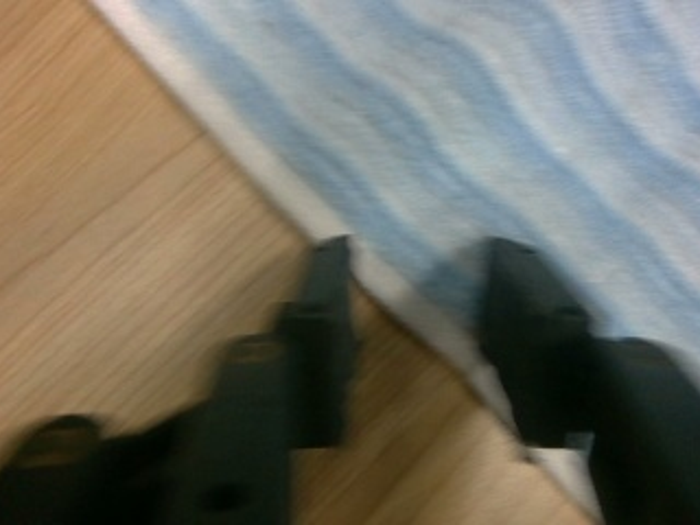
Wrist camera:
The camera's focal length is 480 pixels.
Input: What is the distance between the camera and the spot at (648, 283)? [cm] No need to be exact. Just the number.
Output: 11
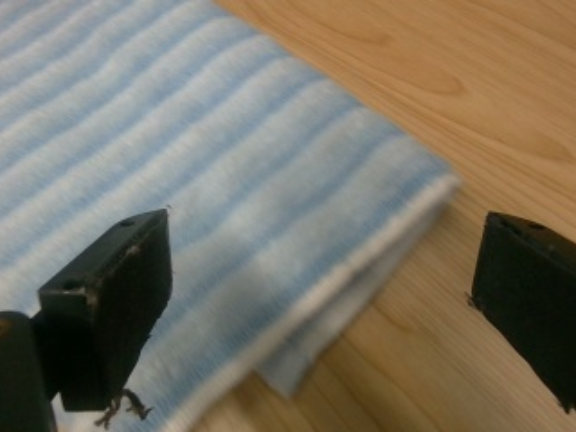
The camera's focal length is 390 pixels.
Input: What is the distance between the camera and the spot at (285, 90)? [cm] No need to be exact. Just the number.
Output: 15
